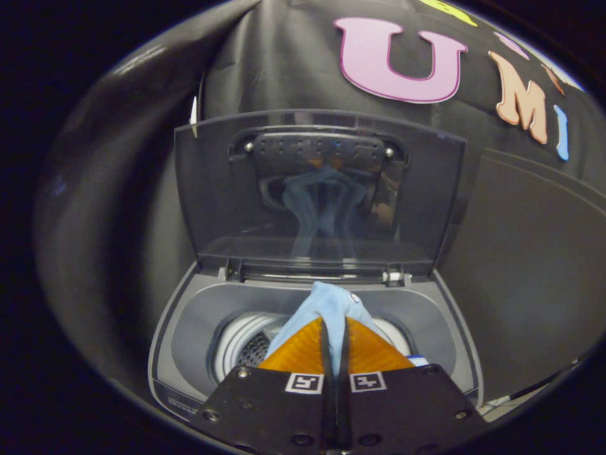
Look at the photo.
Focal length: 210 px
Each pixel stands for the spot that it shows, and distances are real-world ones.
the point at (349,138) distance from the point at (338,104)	254 millimetres
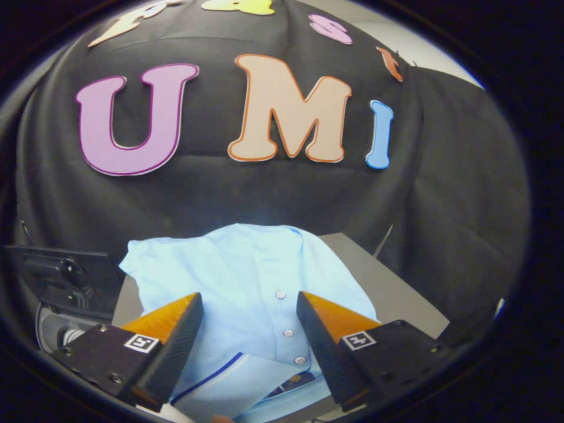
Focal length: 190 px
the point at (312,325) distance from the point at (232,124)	409 millimetres
